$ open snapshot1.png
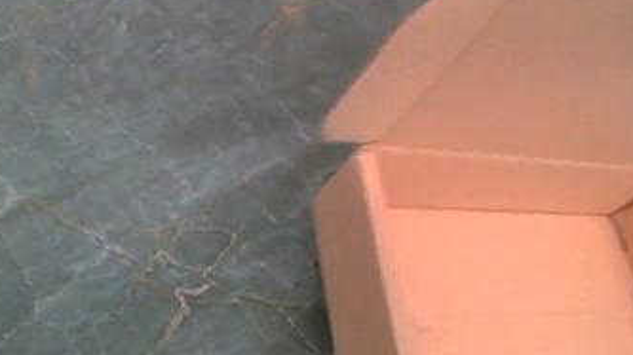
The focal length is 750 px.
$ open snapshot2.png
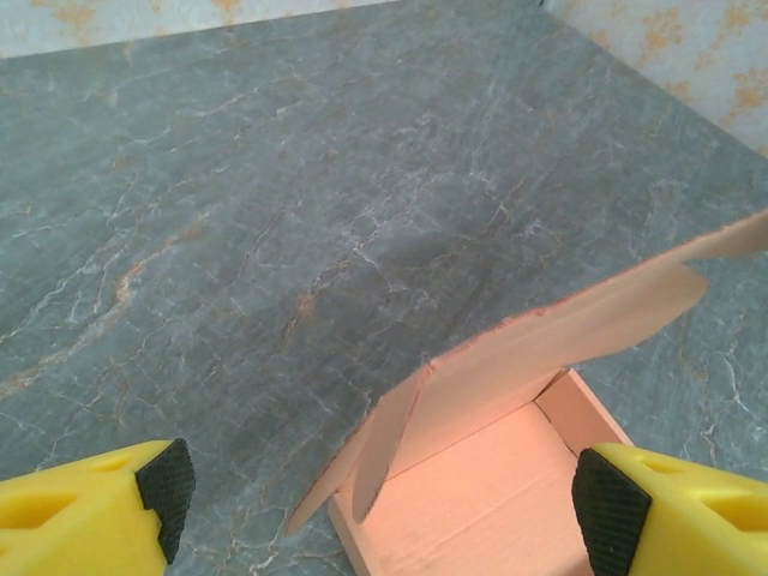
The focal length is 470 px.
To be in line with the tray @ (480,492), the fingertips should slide 54 mm right.
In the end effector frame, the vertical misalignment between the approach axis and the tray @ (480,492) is 143 mm down.
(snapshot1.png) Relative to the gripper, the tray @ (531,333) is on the right.
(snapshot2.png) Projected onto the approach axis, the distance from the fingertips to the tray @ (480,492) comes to 117 mm.
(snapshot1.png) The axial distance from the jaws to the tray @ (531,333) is 140 mm.
